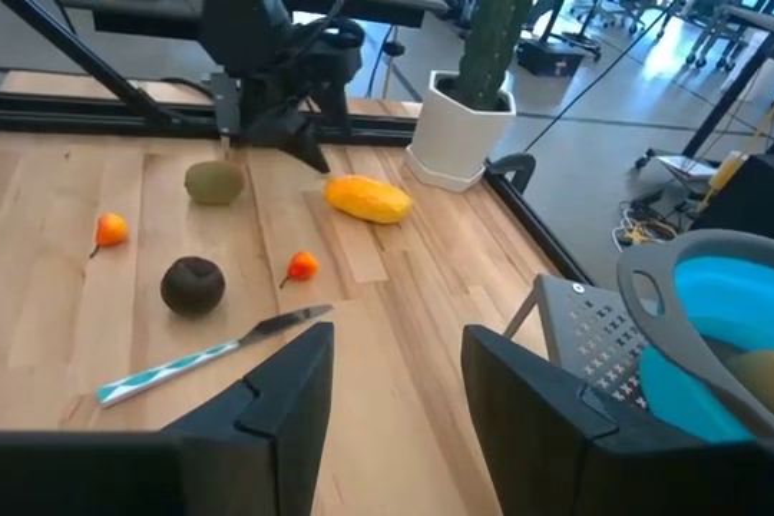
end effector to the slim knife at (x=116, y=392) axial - 21.5 cm
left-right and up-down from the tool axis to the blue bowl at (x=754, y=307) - right by 25.7 cm / down by 8.5 cm
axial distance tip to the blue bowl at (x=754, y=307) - 18.9 cm
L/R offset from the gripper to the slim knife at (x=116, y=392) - left by 21.0 cm
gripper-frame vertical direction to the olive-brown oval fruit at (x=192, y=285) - down
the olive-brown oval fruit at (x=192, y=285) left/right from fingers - left by 16.8 cm
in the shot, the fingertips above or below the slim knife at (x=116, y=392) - above
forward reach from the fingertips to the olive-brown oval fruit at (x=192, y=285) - 29.5 cm
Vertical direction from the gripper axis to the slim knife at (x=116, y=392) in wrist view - down
